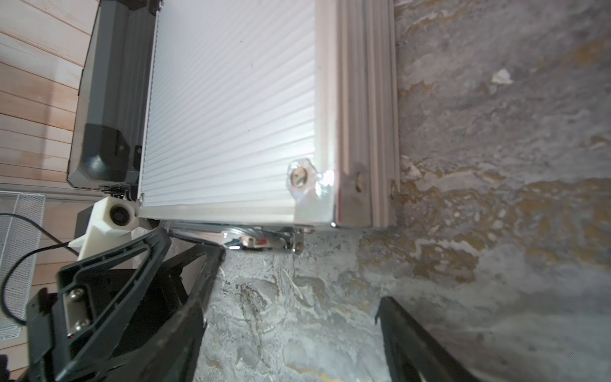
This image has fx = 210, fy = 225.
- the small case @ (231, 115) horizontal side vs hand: Left.
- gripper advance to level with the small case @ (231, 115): 4 centimetres.
